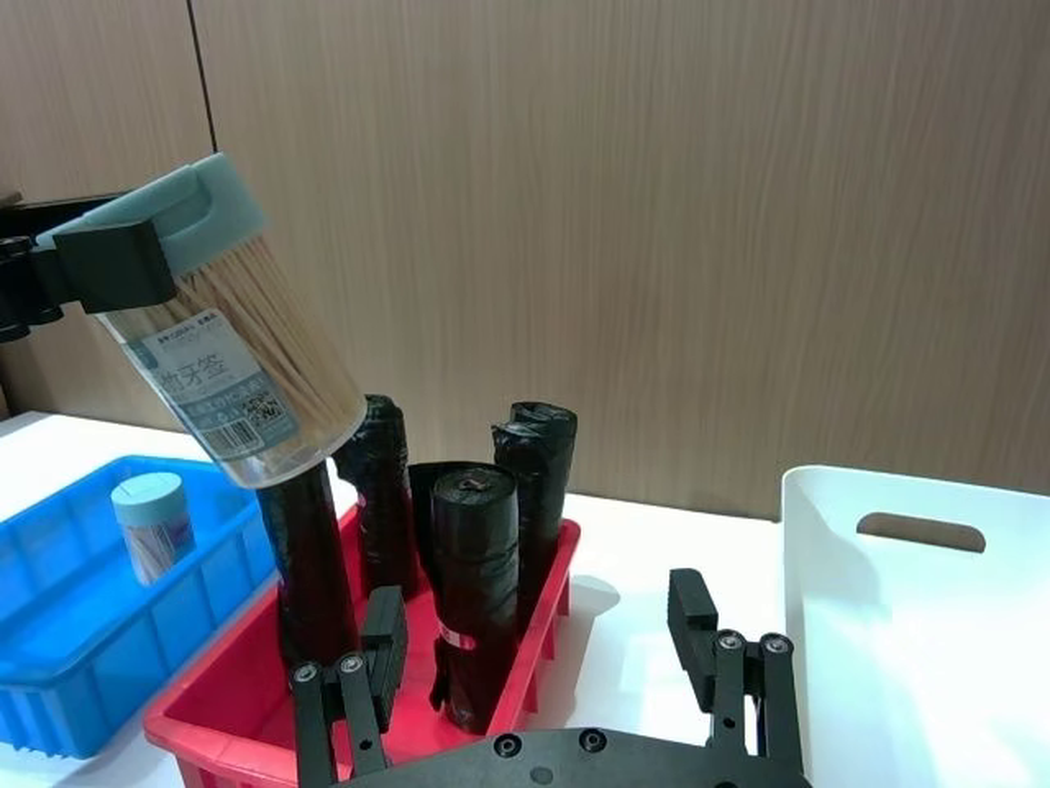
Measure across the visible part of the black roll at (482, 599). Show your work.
Real size ~ 4.4 cm
Edge pixels: (435, 599), (515, 599)
Size in pixels = 515 - 435 = 80 px
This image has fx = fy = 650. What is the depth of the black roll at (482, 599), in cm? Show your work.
Depth = focal length * real size / size in pixels = 650 * 4.4 / 80 = 35.8 cm
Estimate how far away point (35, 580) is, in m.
0.493
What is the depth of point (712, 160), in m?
0.504
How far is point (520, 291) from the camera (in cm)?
59.6
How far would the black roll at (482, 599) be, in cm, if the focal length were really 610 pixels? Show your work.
Depth = focal length * real size / size in pixels = 610 * 4.4 / 80 = 33.5 cm
